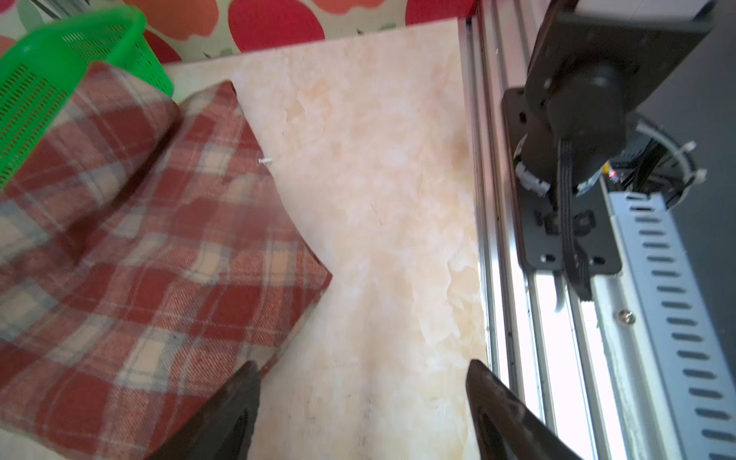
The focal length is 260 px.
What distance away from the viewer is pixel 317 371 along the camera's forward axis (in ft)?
0.75

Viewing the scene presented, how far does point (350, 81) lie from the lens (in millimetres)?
367

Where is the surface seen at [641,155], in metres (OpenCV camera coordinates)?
(0.268, -0.064, 0.248)

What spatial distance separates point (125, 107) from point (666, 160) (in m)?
0.58

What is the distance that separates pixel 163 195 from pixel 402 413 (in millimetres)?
367

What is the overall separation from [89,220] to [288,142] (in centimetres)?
25.3

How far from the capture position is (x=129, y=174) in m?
0.33

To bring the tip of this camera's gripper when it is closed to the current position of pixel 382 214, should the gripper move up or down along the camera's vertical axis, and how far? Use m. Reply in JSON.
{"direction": "up", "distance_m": 0.062}

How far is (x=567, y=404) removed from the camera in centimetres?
18.8

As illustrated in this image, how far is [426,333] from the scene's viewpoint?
0.22m

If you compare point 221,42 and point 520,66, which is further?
point 221,42

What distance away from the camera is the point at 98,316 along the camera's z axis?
262mm

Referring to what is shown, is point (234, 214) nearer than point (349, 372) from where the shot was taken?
No

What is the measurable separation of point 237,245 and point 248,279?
0.04 meters

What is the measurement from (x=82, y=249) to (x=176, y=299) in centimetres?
16.8

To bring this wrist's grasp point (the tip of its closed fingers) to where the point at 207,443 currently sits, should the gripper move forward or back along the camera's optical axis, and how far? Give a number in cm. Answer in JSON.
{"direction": "back", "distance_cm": 3.1}

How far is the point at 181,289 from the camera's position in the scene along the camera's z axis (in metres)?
0.26

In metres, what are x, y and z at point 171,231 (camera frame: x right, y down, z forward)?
(-0.228, 0.007, 0.305)

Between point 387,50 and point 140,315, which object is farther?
point 387,50

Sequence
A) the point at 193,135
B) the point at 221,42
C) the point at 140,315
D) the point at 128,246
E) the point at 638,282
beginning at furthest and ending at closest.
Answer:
the point at 221,42 > the point at 193,135 > the point at 128,246 > the point at 140,315 > the point at 638,282

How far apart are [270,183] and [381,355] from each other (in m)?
0.23

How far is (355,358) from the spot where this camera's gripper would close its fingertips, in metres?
0.14

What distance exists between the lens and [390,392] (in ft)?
0.69

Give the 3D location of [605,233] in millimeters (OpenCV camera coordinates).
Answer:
(202, 6, 215)

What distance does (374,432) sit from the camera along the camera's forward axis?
0.20 m

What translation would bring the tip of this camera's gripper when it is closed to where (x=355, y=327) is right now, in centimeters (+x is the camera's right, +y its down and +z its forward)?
(-0.8, 3.7, 14.0)

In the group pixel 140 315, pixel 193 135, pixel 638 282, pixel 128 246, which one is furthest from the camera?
pixel 193 135
